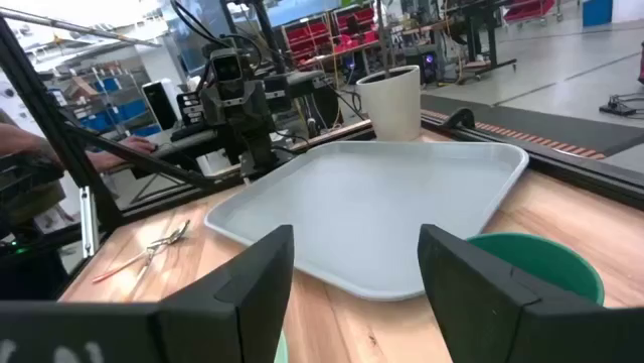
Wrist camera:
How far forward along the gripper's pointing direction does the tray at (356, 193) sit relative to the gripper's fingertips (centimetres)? 40.7 cm
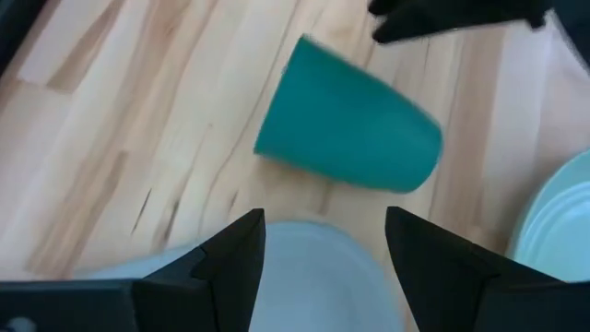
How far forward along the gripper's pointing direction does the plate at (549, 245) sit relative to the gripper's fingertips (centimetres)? 9.2 cm
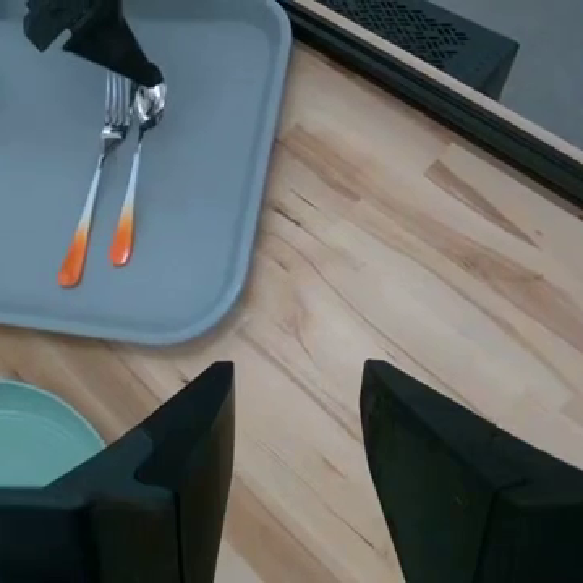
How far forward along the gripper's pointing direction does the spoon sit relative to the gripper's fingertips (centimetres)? 42.5 cm
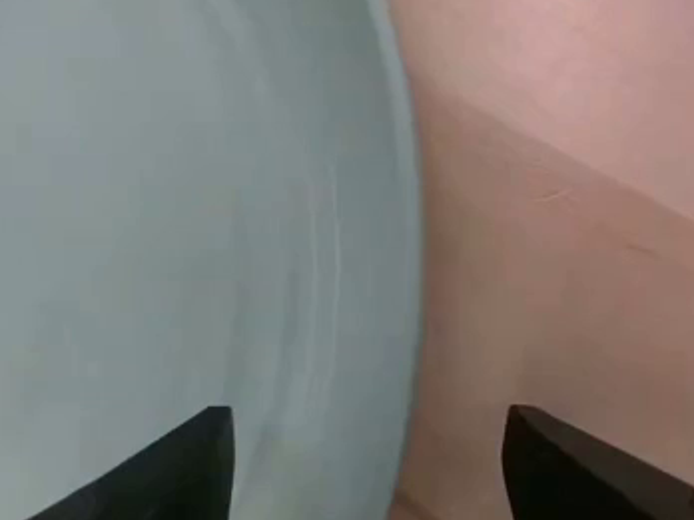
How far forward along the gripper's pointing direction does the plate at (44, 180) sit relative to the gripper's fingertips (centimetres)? 5.6 cm
